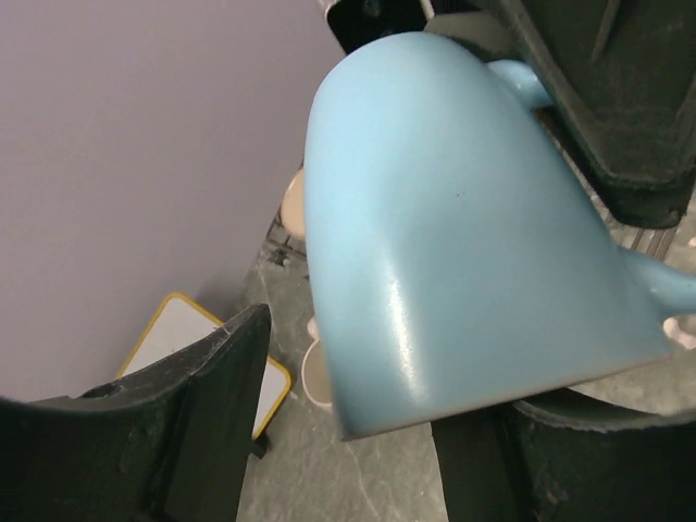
Operator: I'd like the distance from the camera to the spot at pixel (609, 314). [cm]
Robot: 8.5 centimeters
Operator: Does the gap between the lens and the spot at pixel (345, 178) exceed 5 centimeters? True or false?
Robot: true
Operator: Report the depth value at the spot at pixel (524, 176). [cm]
Robot: 9.5 centimeters
Operator: How far is the spot at pixel (566, 101) from where the picture was taken (cm)?
Robot: 9.9 centimeters
Operator: So how far is the spot at pixel (417, 396) from the cream-white mug seen at (317, 372) (cm)?
Robot: 40.3 centimeters
Operator: Measure the spot at pixel (433, 395) to the spot at pixel (345, 178), straight line. [cm]
Robot: 5.5 centimeters
